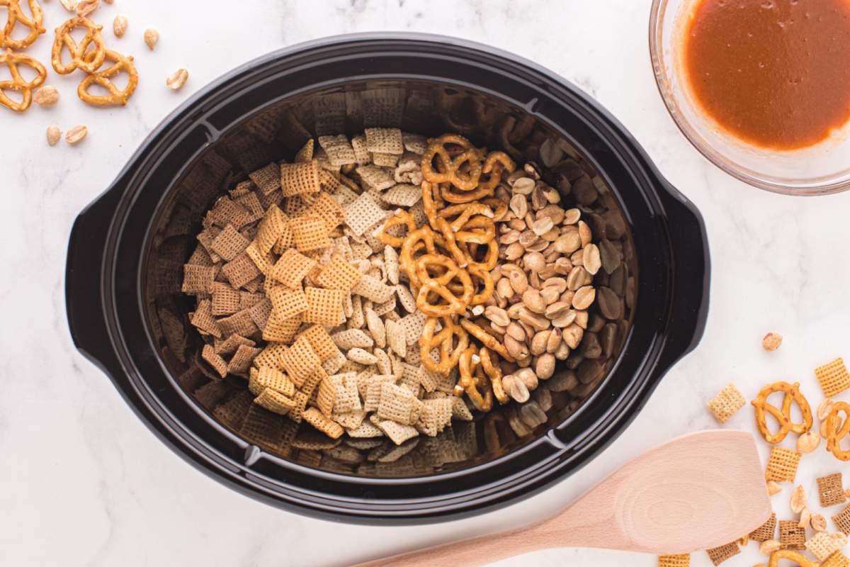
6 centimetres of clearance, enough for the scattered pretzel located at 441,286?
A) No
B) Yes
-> B
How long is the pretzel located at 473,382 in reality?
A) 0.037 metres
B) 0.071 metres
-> A
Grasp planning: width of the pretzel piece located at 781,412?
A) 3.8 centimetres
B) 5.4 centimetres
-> A
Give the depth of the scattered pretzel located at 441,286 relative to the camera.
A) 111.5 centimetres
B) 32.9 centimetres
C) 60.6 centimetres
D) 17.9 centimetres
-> C
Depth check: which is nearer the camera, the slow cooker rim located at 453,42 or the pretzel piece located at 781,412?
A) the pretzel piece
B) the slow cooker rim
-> B
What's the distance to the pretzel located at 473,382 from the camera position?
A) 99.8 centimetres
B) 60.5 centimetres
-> B
